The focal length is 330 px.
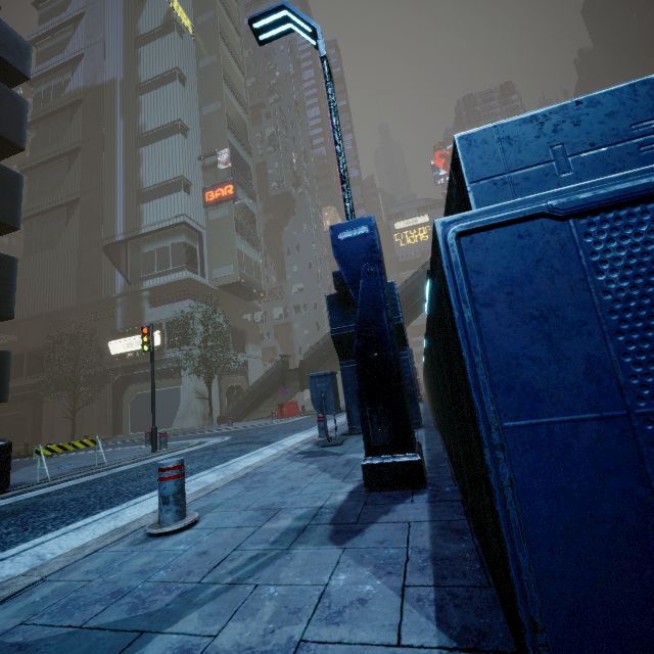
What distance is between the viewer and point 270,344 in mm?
46531

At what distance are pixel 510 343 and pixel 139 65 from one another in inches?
1814

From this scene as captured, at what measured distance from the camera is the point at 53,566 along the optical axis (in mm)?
2492

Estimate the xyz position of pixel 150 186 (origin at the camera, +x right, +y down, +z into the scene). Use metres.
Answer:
(-16.26, -12.96, 30.16)

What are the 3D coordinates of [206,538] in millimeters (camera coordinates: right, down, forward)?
(-994, 1747, 2707)

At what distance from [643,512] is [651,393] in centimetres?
36

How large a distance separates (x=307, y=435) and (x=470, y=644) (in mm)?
8353

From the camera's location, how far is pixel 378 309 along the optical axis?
3.65m

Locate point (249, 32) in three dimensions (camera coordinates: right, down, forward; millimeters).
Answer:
(-13699, -52347, 58062)

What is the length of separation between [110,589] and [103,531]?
1.56 meters

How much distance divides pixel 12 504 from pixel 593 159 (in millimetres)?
7906

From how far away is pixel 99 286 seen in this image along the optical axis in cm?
2975

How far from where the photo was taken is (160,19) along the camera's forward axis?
110 feet

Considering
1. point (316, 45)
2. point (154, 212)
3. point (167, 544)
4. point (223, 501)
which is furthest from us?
point (154, 212)

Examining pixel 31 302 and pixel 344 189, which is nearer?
pixel 344 189

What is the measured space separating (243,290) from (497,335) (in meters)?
32.2

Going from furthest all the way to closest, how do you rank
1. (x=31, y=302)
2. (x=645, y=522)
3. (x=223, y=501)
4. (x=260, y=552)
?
(x=31, y=302) → (x=223, y=501) → (x=260, y=552) → (x=645, y=522)

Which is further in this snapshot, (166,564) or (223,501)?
(223,501)

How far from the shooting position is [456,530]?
7.35ft

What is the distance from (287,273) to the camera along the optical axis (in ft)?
156

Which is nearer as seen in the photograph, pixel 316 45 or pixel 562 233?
pixel 562 233

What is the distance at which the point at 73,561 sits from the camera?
2555 millimetres

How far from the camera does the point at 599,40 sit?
75.8 meters
